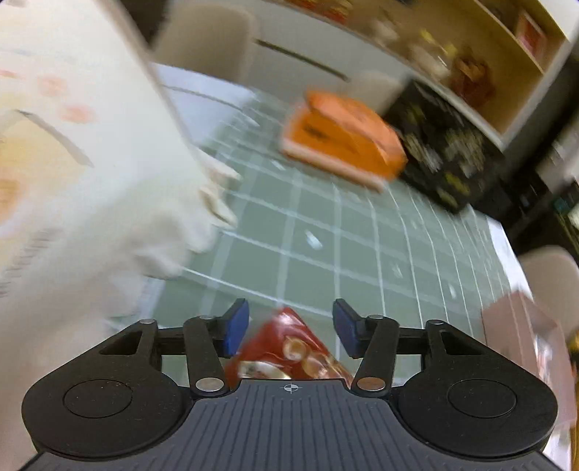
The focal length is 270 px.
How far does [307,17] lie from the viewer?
791 mm

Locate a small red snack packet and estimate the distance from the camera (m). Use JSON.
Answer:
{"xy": [289, 349], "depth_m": 0.155}

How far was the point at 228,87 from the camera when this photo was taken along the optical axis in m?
0.415

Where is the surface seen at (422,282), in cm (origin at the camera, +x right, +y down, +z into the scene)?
(14.6, 5.2, 27.3)

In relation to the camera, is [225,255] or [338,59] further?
[338,59]

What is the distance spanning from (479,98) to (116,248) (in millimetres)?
1659

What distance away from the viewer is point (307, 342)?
0.529 ft

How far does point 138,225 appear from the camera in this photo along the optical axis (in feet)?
0.487

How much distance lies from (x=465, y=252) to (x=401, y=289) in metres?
0.203

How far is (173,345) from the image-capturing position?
80mm

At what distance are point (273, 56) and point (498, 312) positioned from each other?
106.8cm

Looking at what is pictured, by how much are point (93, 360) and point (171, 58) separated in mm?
1088

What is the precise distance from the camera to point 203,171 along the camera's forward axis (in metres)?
0.205

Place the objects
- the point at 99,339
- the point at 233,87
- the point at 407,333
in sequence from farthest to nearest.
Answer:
the point at 233,87 → the point at 99,339 → the point at 407,333

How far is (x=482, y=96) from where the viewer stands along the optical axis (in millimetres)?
1074

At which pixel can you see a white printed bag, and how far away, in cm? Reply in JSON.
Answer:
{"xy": [70, 162], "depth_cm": 10.0}

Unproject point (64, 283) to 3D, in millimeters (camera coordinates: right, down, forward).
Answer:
(-114, 24, 103)

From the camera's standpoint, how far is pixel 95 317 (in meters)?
0.126

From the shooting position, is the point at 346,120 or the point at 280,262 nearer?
the point at 280,262
